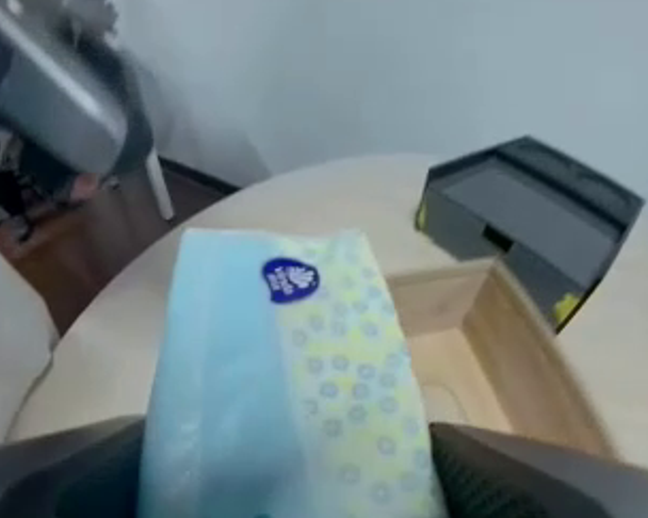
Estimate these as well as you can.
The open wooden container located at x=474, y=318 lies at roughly 26 cm from the camera.
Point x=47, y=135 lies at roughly 10 cm from the camera.
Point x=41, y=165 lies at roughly 12 cm from the camera.
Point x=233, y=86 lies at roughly 127 cm from the camera.
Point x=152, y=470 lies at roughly 6 cm from the camera.
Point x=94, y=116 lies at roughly 10 cm from the camera.
